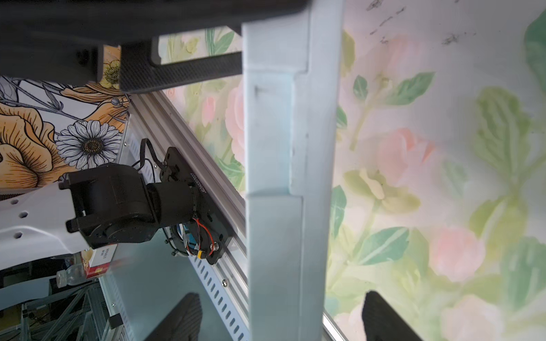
Can you tell how far pixel [341, 204] is from the camera, in centimeters? Round it. Spell it out.

twenty-two centimetres

Check which of pixel [427, 325] and pixel [202, 305] is farther from the camera.

pixel [202, 305]

What is the depth value of pixel [409, 246], in centimeters? Round it. Spell it out.

nineteen centimetres

